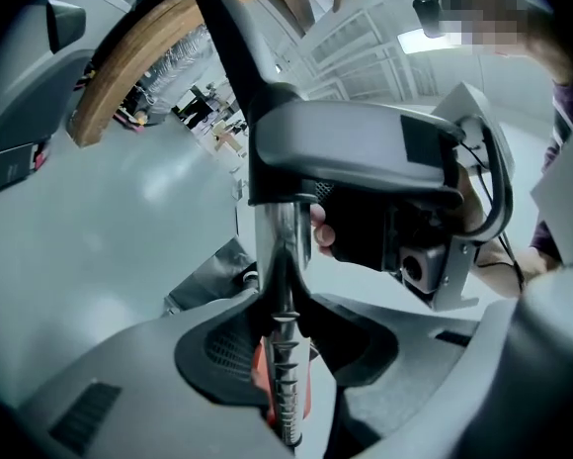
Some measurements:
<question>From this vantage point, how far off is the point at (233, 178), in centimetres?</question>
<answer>268.0 centimetres.</answer>
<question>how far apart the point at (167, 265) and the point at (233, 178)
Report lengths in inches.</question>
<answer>96.9 inches.</answer>
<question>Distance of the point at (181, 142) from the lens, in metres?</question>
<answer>1.421 metres.</answer>
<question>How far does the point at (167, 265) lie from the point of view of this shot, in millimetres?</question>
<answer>555 millimetres.</answer>
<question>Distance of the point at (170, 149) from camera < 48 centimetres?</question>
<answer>No.</answer>
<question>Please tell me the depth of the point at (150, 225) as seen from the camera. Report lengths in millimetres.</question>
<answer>583 millimetres.</answer>
